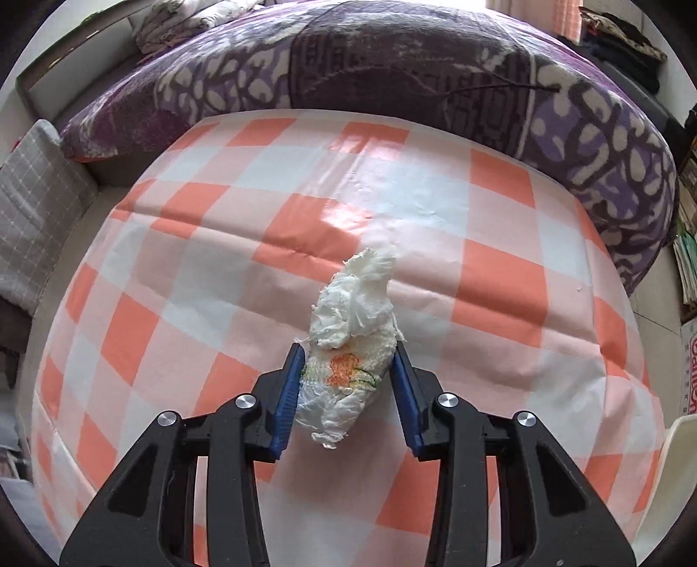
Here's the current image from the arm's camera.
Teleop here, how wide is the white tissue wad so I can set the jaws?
0.035 m
